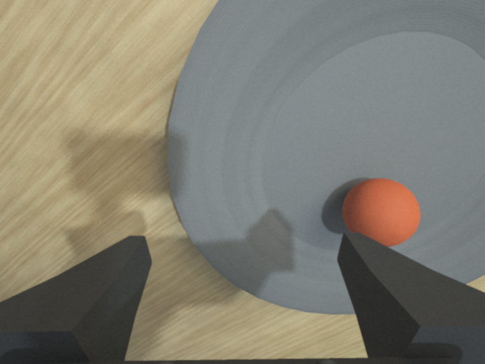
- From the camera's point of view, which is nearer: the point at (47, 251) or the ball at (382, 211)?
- The ball at (382, 211), by the look of it.
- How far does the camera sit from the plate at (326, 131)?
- About 14.3 centimeters from the camera.
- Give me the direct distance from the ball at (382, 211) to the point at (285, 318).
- ~15.7 centimeters
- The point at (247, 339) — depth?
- Estimated at 24.8 centimeters.
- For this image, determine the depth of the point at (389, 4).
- 11.2 centimeters or so.
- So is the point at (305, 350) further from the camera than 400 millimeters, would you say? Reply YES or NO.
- NO
